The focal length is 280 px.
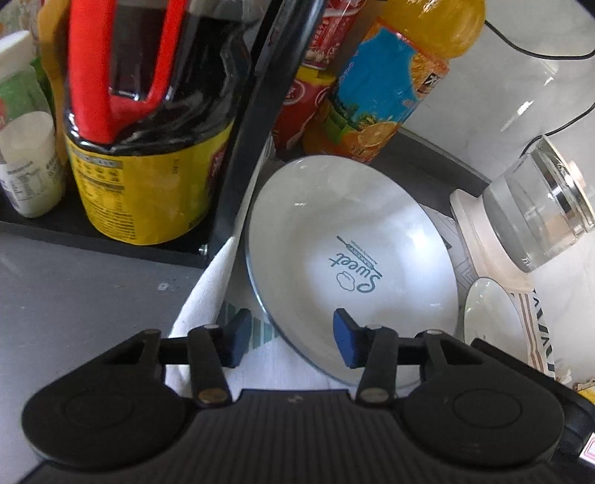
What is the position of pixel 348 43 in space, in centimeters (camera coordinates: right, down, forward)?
(4.9, -18.3, 19.5)

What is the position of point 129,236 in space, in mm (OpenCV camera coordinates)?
(-96, -7, 142)

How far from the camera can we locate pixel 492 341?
0.889ft

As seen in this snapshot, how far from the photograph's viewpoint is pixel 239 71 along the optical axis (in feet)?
0.309

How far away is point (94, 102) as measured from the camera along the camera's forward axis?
0.071 meters

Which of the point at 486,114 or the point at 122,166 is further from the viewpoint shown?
the point at 486,114

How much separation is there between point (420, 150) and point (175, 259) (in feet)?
1.116

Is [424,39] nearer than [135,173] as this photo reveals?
No

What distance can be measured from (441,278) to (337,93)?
20.0cm

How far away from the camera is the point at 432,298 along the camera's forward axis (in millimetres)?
234

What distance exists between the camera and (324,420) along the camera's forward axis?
51 mm

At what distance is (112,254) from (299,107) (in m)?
0.199

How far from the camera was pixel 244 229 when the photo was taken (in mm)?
187

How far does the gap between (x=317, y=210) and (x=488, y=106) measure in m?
0.309

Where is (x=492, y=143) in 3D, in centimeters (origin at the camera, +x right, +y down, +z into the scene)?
(32.5, -17.1, 34.4)

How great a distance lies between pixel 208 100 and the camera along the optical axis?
9.7cm

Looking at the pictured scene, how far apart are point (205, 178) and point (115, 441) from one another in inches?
4.86

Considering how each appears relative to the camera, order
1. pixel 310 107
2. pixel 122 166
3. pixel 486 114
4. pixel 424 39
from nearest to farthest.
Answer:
pixel 122 166 → pixel 424 39 → pixel 310 107 → pixel 486 114

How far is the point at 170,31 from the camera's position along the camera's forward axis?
0.071 m

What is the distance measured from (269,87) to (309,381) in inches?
6.87

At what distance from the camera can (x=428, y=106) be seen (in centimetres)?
30.0

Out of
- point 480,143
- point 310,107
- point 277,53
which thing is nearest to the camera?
point 277,53

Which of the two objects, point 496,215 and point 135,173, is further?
point 496,215
